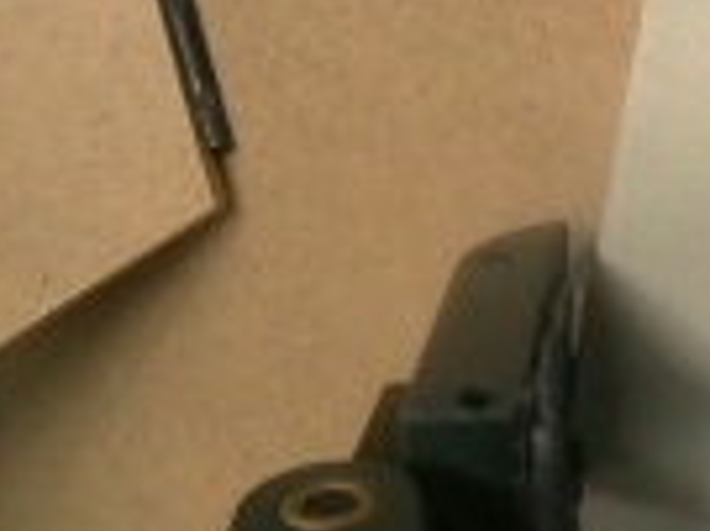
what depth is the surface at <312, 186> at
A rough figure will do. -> 0.15 m
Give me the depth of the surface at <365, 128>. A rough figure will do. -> 0.14 m
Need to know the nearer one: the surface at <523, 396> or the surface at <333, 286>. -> the surface at <523, 396>
